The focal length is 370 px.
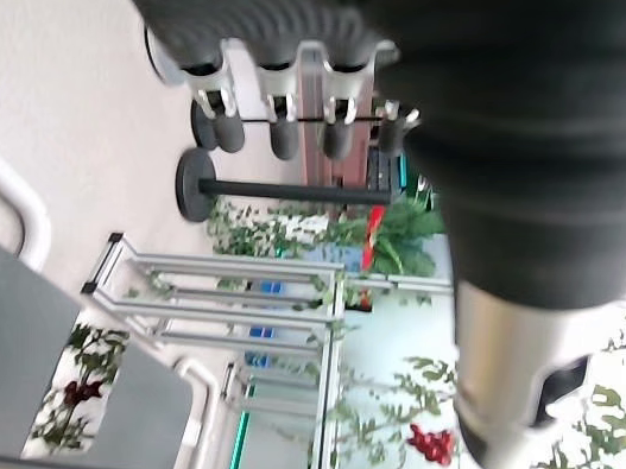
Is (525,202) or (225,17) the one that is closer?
(525,202)

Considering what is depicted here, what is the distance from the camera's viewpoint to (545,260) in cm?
6.9

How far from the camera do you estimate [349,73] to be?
14.2 centimetres

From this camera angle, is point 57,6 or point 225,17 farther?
point 57,6

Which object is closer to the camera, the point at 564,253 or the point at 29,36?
the point at 564,253

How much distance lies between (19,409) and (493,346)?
360mm

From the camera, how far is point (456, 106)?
65mm

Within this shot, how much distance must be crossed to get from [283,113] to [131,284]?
1208mm

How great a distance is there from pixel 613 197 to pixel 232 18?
89 millimetres

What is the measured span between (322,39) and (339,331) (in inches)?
33.95

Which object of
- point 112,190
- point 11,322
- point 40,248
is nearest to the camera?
point 11,322

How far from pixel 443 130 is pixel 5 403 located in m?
0.361

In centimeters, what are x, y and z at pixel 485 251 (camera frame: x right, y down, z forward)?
(3.6, 0.4, 7.6)

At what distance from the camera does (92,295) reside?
40.92 inches

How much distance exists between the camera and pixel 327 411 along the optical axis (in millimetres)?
781

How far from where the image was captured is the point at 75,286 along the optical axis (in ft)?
3.344

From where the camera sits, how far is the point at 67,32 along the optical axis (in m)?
0.970

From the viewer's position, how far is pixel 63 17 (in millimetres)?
955

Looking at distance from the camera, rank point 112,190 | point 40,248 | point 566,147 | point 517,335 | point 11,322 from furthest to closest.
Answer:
point 112,190 → point 40,248 → point 11,322 → point 517,335 → point 566,147

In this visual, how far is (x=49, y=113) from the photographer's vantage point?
91.7 cm

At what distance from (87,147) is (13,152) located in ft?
0.776

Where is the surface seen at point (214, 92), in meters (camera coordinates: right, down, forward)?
(-0.040, -0.057, 0.155)

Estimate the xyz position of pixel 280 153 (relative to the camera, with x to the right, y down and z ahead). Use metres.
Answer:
(-0.018, -0.045, 0.212)
